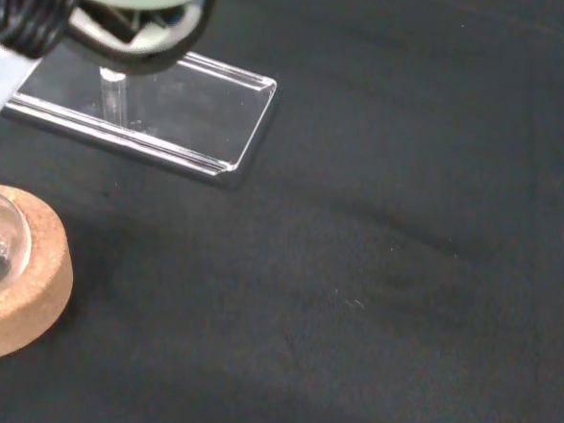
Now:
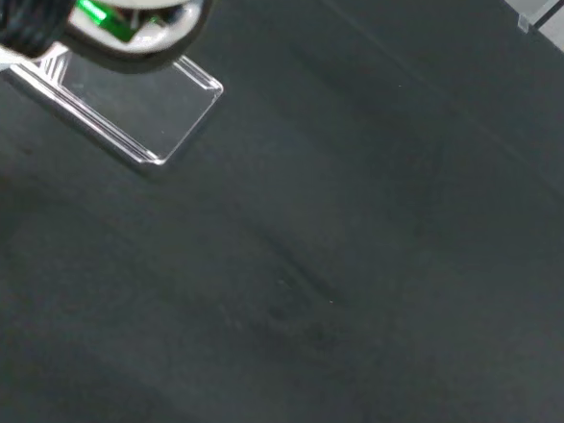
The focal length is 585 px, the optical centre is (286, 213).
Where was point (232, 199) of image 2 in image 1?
[316, 183]
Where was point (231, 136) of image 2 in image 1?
[297, 125]
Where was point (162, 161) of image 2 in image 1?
[235, 165]
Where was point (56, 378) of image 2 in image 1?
[186, 400]
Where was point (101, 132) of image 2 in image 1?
[168, 157]
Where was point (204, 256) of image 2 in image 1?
[302, 245]
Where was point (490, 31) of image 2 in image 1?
out of view
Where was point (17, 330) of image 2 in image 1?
[137, 362]
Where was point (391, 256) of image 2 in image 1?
[510, 192]
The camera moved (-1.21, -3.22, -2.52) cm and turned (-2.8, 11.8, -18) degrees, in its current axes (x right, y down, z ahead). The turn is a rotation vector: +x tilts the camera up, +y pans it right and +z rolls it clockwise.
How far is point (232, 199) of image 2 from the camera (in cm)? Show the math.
Same point in image 1: (316, 183)
Lens distortion: small
Without the rotation = (316, 183) rotated by (2.8, -11.8, 18) degrees = (209, 146)
Disparity in y = 146 − 199 = -53 px
Pixels from centre = 146 − 213 = -67 px
Depth = (focal length × move down − pixels from centre × move ahead) / disparity = (585 × (-3.22) − (-67) × (-2.52)) / (-53) = (-1883.7 − 168.84) / (-53) = -2052.54 / (-53) = 38.7 cm
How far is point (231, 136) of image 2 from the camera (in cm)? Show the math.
Same point in image 1: (297, 125)
Lens distortion: small
Without the rotation = (297, 125) rotated by (2.8, -11.8, 18) degrees = (209, 83)
Disparity in y = 83 − 136 = -53 px
Pixels from centre = 83 − 213 = -130 px
Depth = (focal length × move down − pixels from centre × move ahead) / disparity = (585 × (-3.22) − (-130) × (-2.52)) / (-53) = (-1883.7 − 327.6) / (-53) = -2211.3 / (-53) = 41.7 cm
